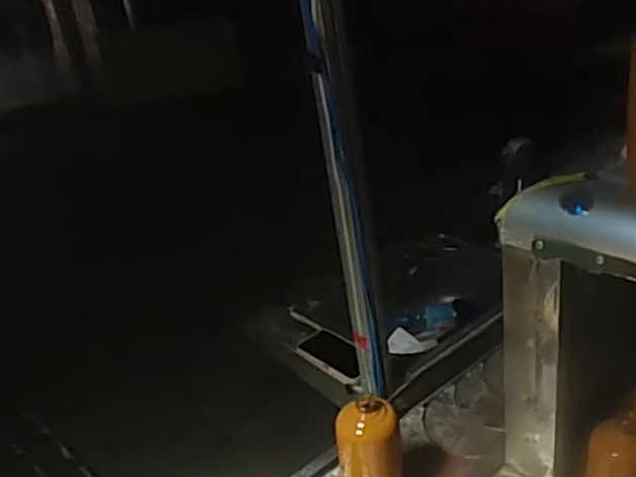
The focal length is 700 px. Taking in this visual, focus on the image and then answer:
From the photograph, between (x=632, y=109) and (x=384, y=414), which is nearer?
(x=632, y=109)

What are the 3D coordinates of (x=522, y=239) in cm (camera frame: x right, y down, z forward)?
(23.4, 0.1, 78.1)

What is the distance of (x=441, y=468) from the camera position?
3.353 feet

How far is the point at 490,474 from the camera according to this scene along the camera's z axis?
978 millimetres

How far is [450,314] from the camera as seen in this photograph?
1.639m

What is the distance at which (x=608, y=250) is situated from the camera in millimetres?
706

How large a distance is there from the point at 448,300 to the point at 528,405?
782mm

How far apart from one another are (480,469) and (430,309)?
698 millimetres

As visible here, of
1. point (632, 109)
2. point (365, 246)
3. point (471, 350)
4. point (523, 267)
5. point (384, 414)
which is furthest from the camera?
point (471, 350)

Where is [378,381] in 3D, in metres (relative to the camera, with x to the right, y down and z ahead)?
(0.103, 0.245, 1.179)

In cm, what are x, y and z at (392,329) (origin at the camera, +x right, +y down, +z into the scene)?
(17.1, 20.8, 158.4)

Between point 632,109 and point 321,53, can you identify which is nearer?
point 632,109

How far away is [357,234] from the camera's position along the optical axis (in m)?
1.080

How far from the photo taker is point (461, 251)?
174.4cm

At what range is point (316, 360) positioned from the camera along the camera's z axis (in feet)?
4.409

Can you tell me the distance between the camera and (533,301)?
0.813 meters

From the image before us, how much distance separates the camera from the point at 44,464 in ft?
6.605

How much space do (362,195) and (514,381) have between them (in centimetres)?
36.1

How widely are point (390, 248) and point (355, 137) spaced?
2.331 feet

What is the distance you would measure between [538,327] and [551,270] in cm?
8.3

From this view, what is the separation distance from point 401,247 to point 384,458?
34.48 inches

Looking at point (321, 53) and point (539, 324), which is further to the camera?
point (321, 53)

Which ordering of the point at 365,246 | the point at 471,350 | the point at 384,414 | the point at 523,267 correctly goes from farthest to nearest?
the point at 471,350, the point at 365,246, the point at 384,414, the point at 523,267
